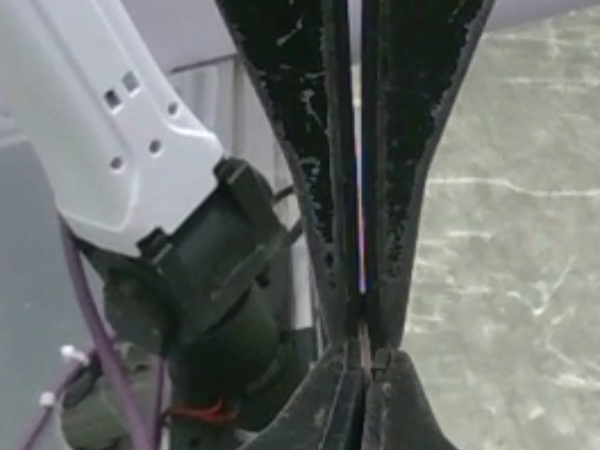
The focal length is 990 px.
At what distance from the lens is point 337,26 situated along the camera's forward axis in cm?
12.1

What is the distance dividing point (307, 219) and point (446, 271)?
0.438 metres

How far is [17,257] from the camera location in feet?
2.227

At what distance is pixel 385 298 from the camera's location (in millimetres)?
152

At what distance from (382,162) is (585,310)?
0.420 metres

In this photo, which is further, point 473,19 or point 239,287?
point 239,287

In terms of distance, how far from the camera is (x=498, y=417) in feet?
1.625

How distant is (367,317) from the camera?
0.155 metres

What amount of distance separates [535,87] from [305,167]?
1.815ft

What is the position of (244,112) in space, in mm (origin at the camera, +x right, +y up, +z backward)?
(-38, 81, -721)

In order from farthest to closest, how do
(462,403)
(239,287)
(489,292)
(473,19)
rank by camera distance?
(489,292) → (462,403) → (239,287) → (473,19)

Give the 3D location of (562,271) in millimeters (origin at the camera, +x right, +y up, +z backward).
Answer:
(149, -26, -546)

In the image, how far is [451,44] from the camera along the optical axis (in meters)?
0.121

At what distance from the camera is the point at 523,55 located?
26.95 inches

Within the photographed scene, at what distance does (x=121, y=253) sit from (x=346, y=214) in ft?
1.025

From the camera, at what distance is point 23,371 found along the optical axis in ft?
1.983

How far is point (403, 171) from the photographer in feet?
0.443

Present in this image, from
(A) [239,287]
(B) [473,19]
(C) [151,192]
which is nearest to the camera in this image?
(B) [473,19]

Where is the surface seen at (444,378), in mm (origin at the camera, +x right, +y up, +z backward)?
(78, -82, -521)

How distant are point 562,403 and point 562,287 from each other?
2.95 inches

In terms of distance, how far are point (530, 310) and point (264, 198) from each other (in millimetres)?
167

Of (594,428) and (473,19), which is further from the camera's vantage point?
(594,428)

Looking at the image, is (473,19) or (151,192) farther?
(151,192)
